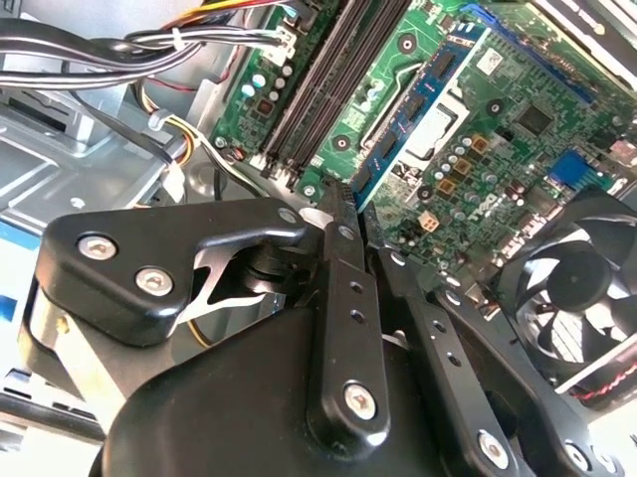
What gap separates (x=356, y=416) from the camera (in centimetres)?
6.3

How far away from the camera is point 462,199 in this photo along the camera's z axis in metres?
0.300

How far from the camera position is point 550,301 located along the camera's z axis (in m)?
0.230

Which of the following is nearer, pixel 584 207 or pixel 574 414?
pixel 574 414

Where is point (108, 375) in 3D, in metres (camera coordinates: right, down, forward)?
(-0.036, 0.024, 0.067)

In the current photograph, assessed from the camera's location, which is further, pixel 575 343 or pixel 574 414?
pixel 575 343

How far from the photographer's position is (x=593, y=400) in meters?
0.197

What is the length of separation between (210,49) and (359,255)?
20.6 cm

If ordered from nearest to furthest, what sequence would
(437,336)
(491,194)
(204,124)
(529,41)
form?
(437,336)
(529,41)
(204,124)
(491,194)

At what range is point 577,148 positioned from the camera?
277mm

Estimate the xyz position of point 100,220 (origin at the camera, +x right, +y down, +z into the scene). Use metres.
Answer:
(-0.045, -0.003, 0.080)

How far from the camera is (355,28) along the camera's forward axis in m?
0.234

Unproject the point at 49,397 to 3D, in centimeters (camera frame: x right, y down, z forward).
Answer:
(-12.9, 7.8, 18.7)

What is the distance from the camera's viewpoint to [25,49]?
0.508 feet

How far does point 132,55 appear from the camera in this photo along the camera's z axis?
0.633 feet

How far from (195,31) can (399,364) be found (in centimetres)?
18.2

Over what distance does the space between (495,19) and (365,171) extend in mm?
138

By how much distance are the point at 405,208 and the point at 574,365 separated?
15.1 centimetres

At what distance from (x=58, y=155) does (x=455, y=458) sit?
0.202 meters

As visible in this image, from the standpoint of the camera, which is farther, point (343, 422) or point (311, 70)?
point (311, 70)

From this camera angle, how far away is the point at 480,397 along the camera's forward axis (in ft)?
0.258

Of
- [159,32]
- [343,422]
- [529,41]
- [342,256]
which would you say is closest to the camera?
[343,422]

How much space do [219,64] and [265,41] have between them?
6.6 centimetres
